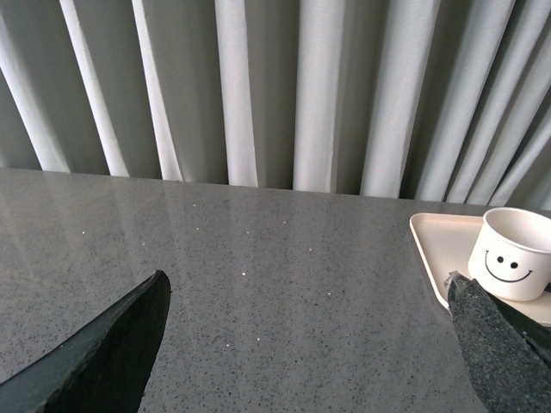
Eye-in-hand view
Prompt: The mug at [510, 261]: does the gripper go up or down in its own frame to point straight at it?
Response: down

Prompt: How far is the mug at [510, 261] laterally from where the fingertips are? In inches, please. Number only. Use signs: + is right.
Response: 10.4

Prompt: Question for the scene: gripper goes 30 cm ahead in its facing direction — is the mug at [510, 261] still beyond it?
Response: no

